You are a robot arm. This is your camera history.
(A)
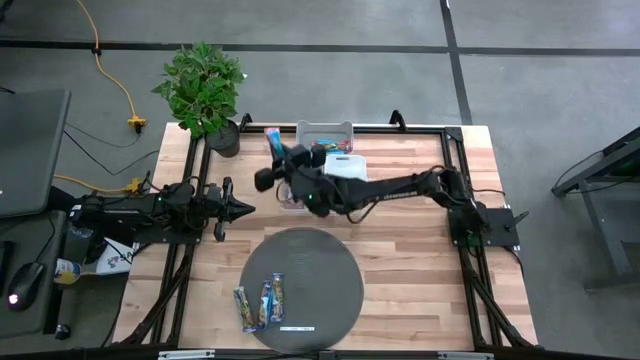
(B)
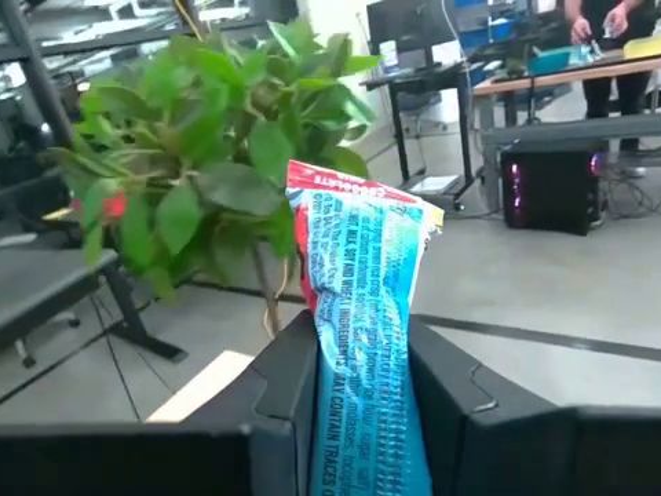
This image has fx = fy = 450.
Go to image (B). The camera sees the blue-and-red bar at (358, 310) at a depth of 9 cm.
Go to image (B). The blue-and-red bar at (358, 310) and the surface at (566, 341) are 192 cm apart.
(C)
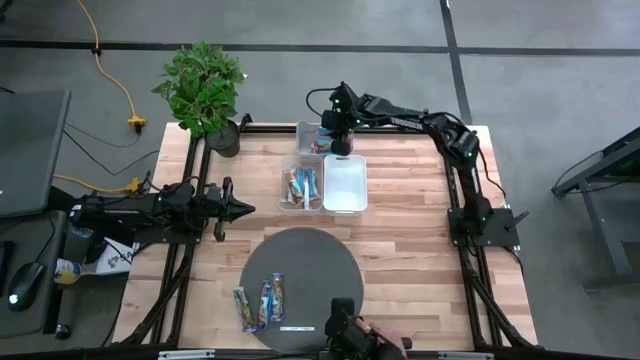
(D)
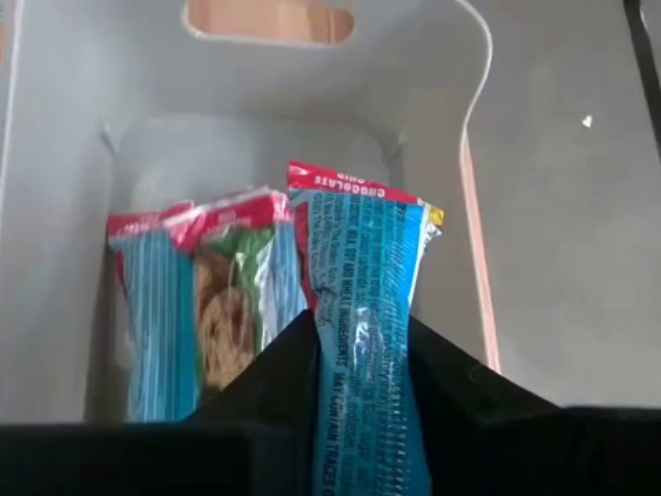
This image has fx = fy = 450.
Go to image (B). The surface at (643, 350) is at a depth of 163 cm.
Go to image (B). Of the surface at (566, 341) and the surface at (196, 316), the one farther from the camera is the surface at (196, 316).
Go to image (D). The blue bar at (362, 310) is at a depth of 8 cm.
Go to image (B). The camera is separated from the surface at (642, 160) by 266 cm.
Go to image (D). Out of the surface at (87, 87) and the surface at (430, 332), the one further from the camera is the surface at (87, 87).
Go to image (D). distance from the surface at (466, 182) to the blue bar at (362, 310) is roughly 10 cm
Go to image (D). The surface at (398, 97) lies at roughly 19 cm from the camera.
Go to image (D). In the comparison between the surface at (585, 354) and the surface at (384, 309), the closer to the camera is the surface at (384, 309).
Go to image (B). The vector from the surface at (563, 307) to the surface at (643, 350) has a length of 35 cm.
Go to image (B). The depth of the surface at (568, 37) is 274 cm.
